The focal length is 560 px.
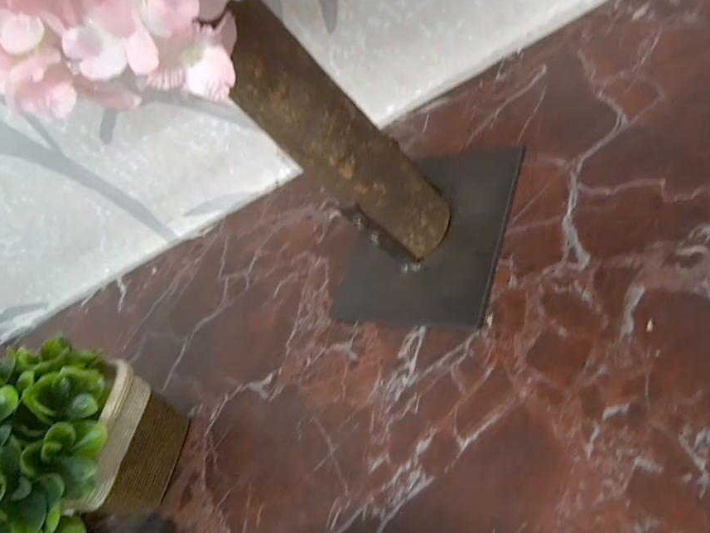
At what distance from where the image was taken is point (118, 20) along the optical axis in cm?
23.2

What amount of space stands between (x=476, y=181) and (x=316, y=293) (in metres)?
0.166

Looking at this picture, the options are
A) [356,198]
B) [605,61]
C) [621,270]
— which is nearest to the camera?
[621,270]

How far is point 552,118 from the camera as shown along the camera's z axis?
16.19 inches

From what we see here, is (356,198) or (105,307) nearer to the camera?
(356,198)

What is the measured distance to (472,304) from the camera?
0.378 m

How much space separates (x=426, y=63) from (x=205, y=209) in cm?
31.9

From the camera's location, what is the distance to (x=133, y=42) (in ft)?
0.800

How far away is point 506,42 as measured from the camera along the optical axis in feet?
1.663

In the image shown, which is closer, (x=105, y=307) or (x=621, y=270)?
(x=621, y=270)

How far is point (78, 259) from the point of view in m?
0.787

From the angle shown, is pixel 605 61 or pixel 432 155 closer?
pixel 605 61

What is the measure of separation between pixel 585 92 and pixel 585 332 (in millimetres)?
186

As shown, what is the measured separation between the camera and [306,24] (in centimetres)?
51.6

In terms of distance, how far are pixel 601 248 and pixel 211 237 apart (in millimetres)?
446

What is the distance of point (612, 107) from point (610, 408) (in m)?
0.205

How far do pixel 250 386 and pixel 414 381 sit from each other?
16.5 cm

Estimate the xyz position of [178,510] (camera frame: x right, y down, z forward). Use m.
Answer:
(-0.132, 0.174, 0.477)

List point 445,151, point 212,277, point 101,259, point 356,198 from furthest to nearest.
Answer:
point 101,259 > point 212,277 > point 445,151 > point 356,198

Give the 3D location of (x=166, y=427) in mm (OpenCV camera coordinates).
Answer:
(-147, 119, 496)

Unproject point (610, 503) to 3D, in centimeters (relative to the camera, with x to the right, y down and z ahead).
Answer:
(12.9, 11.0, 27.2)

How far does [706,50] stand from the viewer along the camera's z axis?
34.8cm

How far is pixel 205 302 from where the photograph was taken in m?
0.599
